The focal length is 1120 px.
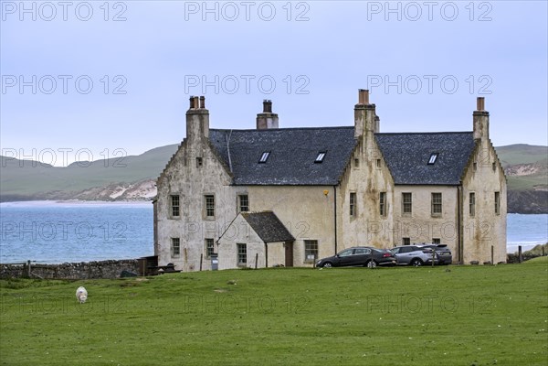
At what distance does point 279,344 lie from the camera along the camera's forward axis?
115 ft

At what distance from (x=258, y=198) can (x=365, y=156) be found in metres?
7.93

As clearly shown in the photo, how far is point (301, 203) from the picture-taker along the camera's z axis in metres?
76.1

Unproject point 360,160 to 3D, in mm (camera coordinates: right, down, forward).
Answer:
(5932, -1538, 77312)

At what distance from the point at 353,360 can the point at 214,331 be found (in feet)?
24.2

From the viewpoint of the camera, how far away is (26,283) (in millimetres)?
57750

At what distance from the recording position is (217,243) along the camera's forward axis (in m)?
73.9

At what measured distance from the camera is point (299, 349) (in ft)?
112

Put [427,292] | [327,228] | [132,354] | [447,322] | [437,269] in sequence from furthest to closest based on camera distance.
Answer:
1. [327,228]
2. [437,269]
3. [427,292]
4. [447,322]
5. [132,354]

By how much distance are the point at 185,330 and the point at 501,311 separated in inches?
482

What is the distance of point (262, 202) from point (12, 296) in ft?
97.7

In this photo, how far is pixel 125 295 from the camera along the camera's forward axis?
50.1 m

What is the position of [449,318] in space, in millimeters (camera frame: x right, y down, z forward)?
(6335, 4887, 40531)

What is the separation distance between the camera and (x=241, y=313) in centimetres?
4347

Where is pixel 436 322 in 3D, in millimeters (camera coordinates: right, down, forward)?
(5719, 4914, 39688)

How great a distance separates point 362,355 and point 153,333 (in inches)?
327

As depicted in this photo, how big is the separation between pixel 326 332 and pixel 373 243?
134 feet

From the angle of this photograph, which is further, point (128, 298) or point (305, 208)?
point (305, 208)

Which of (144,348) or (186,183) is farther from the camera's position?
(186,183)

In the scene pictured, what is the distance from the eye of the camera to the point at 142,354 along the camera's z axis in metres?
33.4

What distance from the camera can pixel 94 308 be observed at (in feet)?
149

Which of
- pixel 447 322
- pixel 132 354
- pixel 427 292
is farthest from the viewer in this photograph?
pixel 427 292

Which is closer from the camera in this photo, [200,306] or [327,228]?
[200,306]
